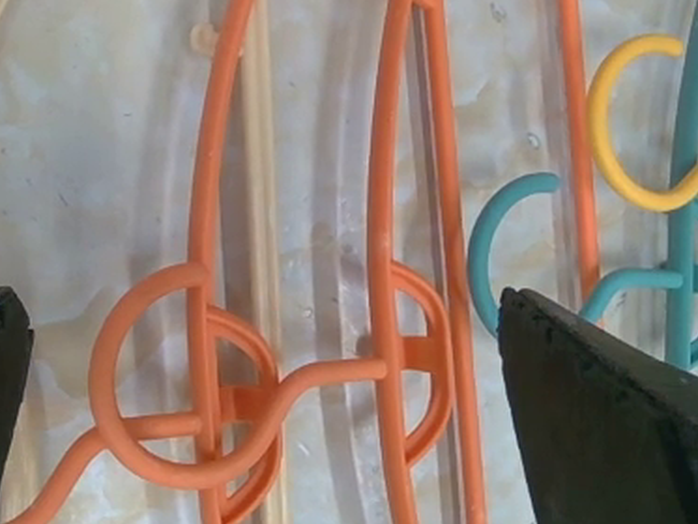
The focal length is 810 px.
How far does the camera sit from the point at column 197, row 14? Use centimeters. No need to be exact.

about 24 centimeters

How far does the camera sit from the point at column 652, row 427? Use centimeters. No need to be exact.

about 10 centimeters

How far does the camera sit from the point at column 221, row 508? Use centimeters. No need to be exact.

about 23 centimeters

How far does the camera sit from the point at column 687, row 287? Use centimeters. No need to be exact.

about 31 centimeters

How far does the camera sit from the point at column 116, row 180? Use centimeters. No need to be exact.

about 24 centimeters

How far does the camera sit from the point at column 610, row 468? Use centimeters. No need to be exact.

about 11 centimeters

